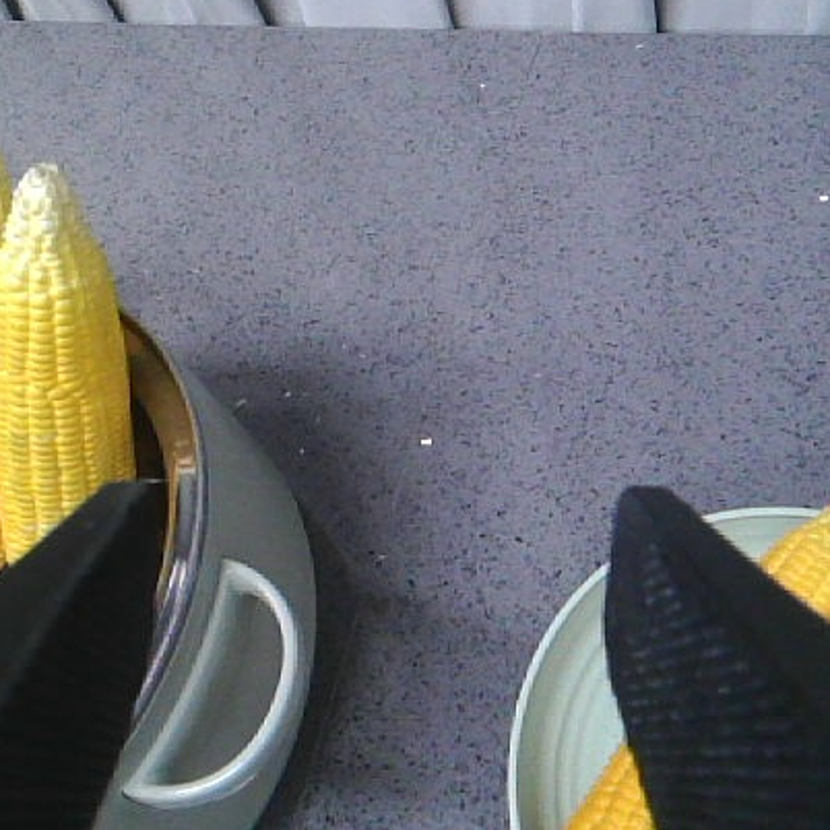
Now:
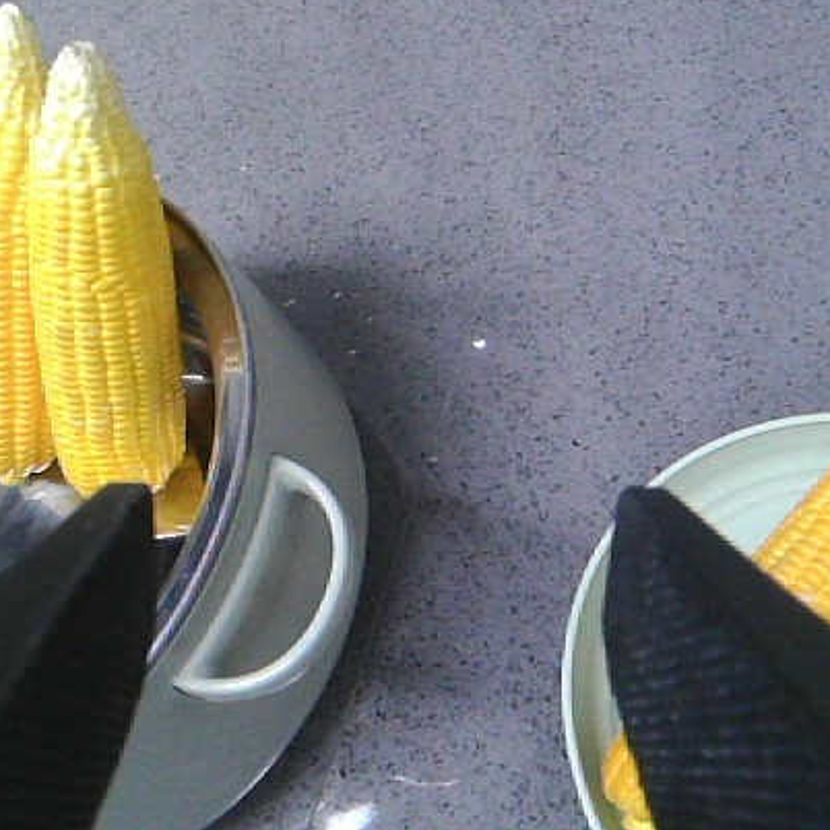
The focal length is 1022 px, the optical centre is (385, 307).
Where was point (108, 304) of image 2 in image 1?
[63, 411]
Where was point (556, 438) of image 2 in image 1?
[500, 535]
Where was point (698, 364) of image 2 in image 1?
[634, 460]
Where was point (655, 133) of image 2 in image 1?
[589, 239]
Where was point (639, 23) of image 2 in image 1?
[571, 137]
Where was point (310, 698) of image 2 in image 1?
[259, 805]
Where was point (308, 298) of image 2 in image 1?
[259, 398]
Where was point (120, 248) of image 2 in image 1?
[77, 357]
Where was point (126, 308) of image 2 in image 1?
[82, 414]
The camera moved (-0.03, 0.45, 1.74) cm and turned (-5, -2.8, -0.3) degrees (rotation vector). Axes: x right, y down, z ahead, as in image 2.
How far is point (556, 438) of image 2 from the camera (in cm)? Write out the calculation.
Same point in image 1: (500, 535)
Lens distortion: small
Without the rotation = (500, 535) rotated by (5, 2.8, 0.3) degrees = (548, 445)
Disparity in x = 548 - 556 = -8 px, too small to triangulate
Estimated depth: about 43.1 cm
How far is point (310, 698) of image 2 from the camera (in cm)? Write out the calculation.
Same point in image 1: (259, 805)
Lens distortion: small
Without the rotation = (259, 805) rotated by (5, 2.8, 0.3) degrees = (311, 696)
Disparity in y = 696 - 698 = -2 px, too small to triangulate
Estimated depth: about 36.7 cm
